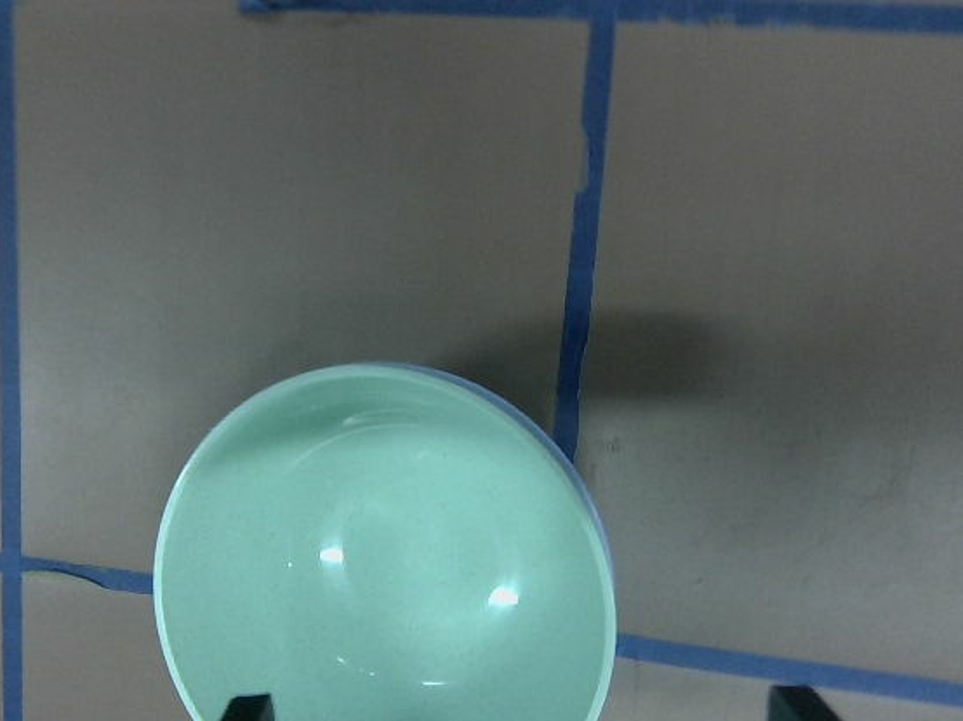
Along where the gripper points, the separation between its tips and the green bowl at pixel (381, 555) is one hundred sixty-four millimetres.
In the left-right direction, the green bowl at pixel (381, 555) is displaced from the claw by forty-three millimetres left.
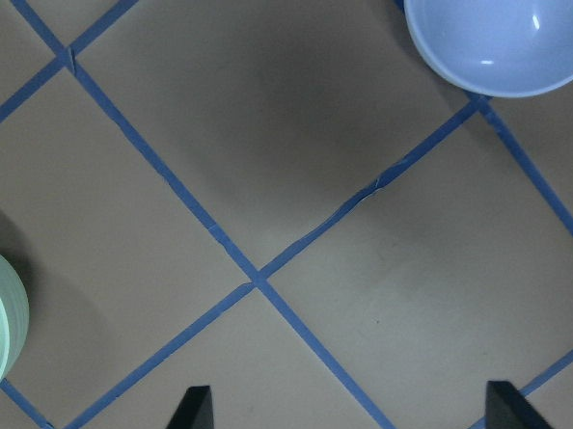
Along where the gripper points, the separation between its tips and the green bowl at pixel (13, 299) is one hundred eighty-seven millimetres.
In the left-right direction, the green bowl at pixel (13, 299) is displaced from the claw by two hundred forty-seven millimetres left.
